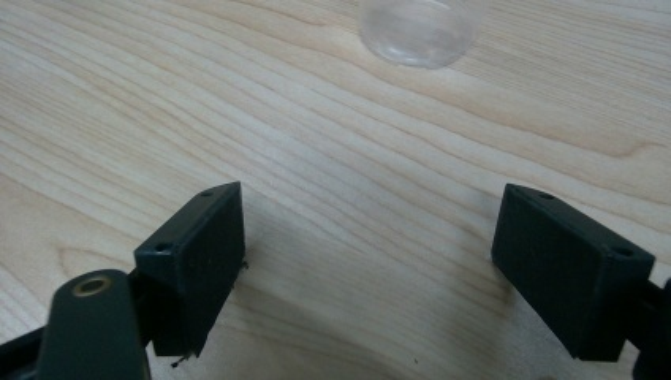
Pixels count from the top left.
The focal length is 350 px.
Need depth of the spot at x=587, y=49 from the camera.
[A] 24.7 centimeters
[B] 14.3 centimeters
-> B
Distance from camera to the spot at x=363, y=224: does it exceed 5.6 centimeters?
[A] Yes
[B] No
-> A
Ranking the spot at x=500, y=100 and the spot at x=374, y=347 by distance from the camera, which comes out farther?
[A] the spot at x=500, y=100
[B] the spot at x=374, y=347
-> A
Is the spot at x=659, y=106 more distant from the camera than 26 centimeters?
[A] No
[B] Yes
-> A
